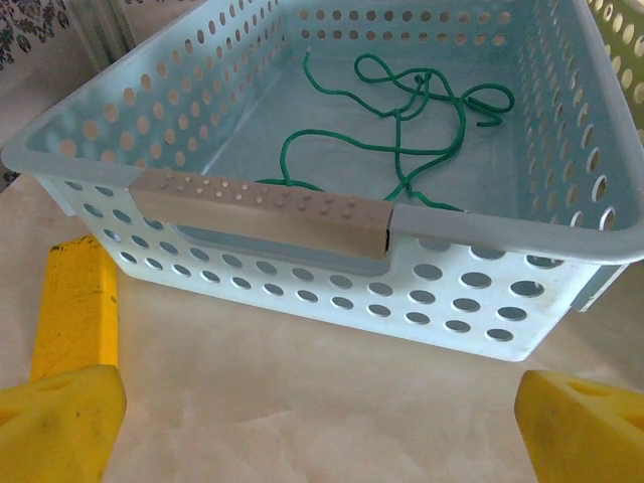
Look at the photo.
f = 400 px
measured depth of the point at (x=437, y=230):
0.101 meters
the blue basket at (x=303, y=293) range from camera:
0.161 meters
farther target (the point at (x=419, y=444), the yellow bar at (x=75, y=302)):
The yellow bar at (x=75, y=302)
